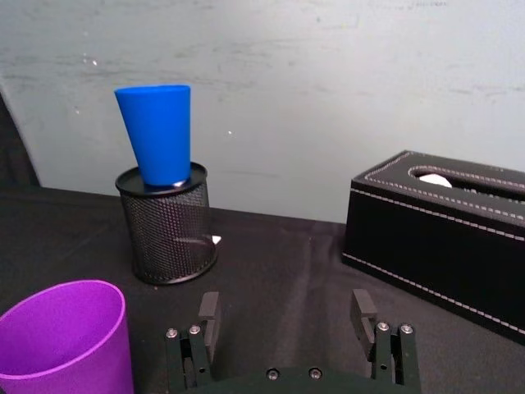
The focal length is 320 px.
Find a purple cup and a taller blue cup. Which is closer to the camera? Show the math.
Purple cup: at (64, 342), depth ≈ 19.8 cm
Taller blue cup: at (156, 111), depth ≈ 25.6 cm
Comparison: 19.8 < 25.6
Answer: purple cup
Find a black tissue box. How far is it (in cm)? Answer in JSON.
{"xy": [447, 244], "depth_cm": 26.0}
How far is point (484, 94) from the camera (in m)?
0.534
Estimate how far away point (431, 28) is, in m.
0.518
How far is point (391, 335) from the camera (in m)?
0.140
